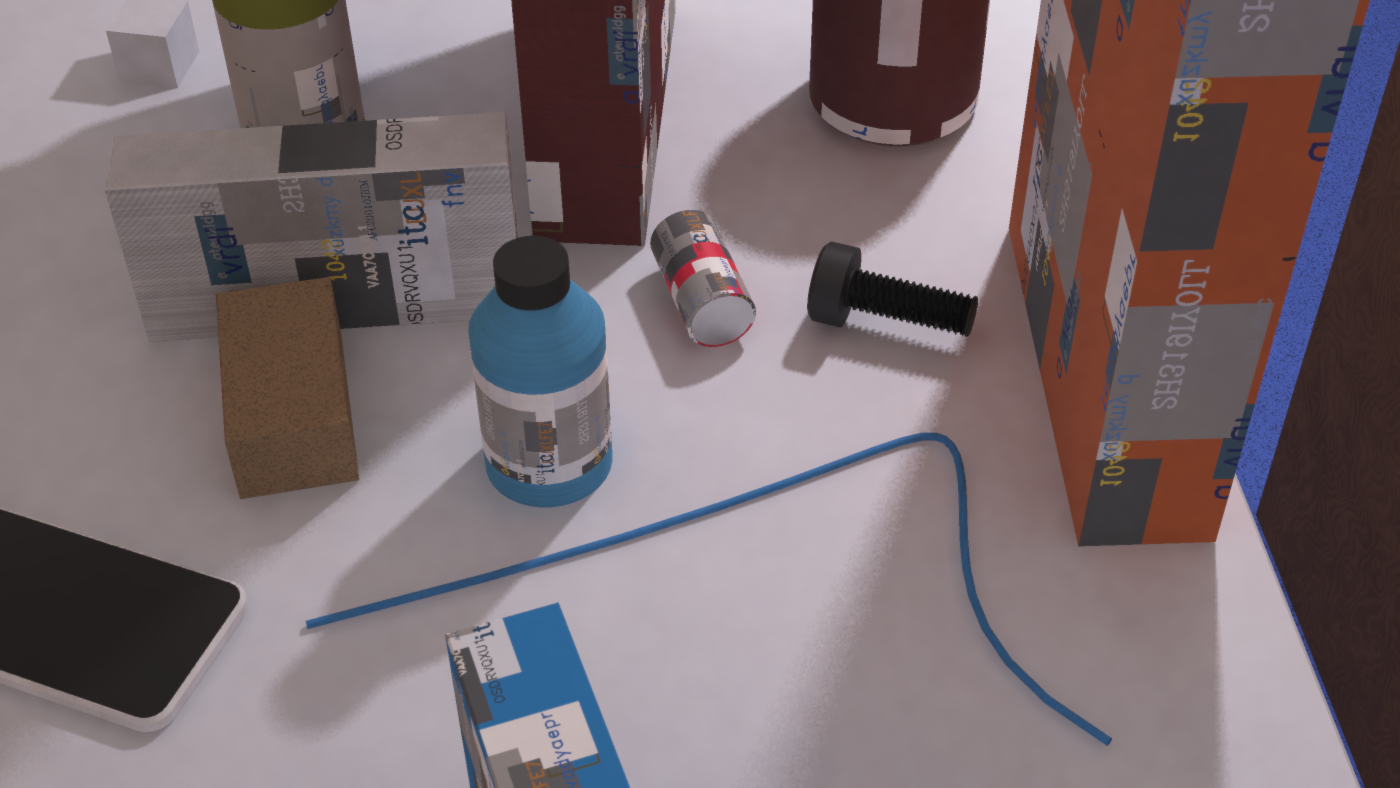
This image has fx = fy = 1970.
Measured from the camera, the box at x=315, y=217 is 87.0 cm away.
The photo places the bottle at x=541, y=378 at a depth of 78.7 cm.
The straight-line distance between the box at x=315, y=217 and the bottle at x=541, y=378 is 15.3 cm.
